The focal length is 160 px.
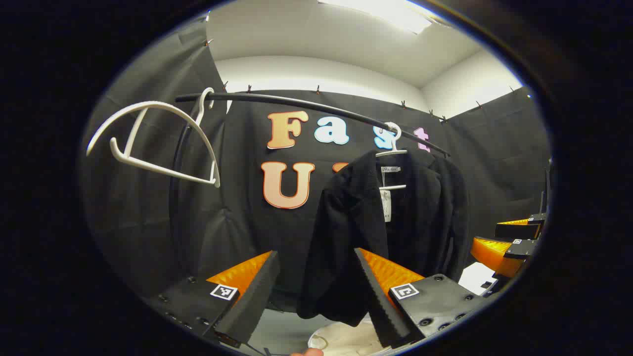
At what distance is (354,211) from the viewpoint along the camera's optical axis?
0.360m

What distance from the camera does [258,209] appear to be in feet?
3.029

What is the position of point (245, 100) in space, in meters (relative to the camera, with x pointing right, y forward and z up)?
(-0.127, 0.235, 0.163)

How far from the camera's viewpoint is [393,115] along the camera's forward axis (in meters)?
1.083

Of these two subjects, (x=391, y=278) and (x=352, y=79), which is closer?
(x=391, y=278)

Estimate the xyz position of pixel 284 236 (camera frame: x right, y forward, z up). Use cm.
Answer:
(-19.0, 89.6, -39.6)

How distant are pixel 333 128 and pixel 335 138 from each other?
84 millimetres

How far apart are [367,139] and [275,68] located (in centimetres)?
157.8

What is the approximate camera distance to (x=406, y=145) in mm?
1013

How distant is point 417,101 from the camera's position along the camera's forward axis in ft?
5.871

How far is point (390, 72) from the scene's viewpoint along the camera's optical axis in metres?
1.767

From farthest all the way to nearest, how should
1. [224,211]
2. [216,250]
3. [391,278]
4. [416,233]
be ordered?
1. [224,211]
2. [216,250]
3. [416,233]
4. [391,278]

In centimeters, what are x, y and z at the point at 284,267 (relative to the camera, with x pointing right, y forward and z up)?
(-19.8, 86.6, -65.0)

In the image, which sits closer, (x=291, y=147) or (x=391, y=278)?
(x=391, y=278)

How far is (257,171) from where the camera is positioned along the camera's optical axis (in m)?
0.948

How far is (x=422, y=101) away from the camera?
181.0 cm

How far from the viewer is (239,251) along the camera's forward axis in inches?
32.93

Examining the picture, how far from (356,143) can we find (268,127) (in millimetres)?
607

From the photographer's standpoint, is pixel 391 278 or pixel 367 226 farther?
pixel 367 226

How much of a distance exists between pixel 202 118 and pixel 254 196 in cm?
63.9

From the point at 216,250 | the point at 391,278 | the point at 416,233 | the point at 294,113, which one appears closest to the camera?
the point at 391,278

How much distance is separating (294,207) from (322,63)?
211.6 cm

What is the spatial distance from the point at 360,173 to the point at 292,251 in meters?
0.775
